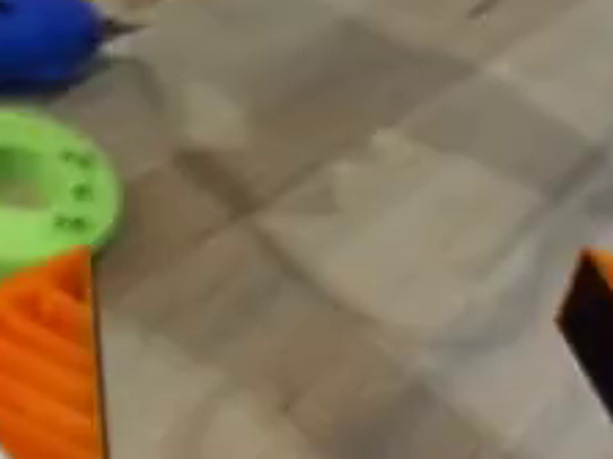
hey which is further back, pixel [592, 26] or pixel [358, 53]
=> pixel [592, 26]
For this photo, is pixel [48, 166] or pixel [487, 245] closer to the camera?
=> pixel [48, 166]
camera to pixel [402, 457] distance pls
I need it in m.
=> 0.398 m
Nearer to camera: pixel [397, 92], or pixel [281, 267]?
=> pixel [281, 267]
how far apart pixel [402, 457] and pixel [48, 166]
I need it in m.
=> 0.182 m
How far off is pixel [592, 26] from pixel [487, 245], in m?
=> 0.282 m
